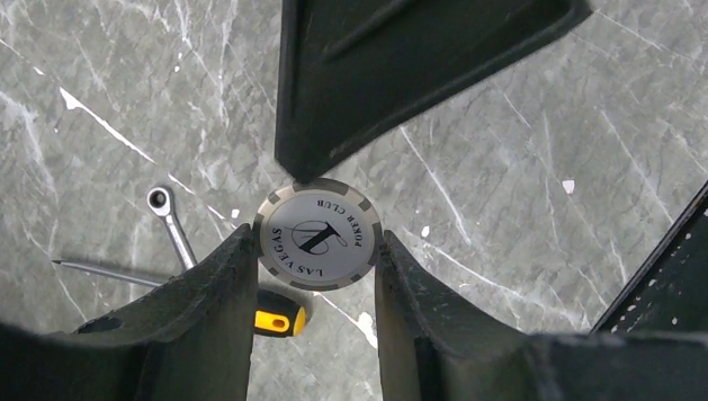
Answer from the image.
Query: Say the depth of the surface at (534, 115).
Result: I'd say 13.8 inches.
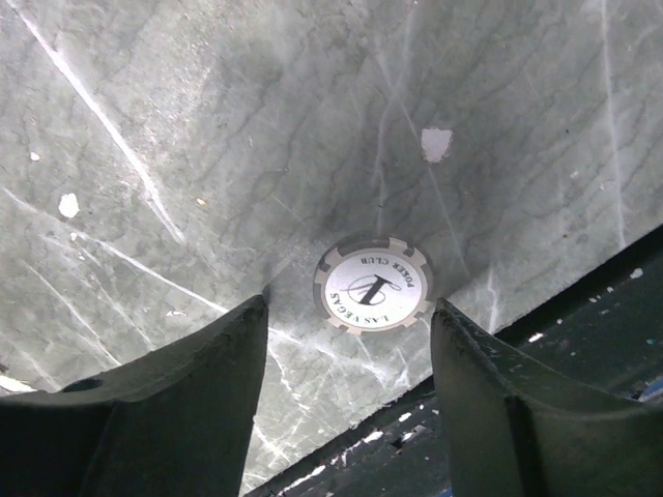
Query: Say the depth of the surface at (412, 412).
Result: I'd say 7.3 inches.
